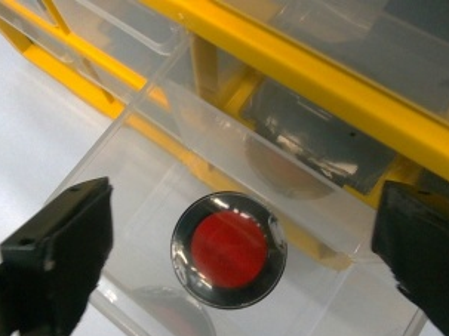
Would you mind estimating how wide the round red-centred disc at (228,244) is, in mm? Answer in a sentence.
For the round red-centred disc at (228,244), the width is 39 mm.

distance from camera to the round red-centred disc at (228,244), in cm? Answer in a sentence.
The camera is separated from the round red-centred disc at (228,244) by 17.1 cm.

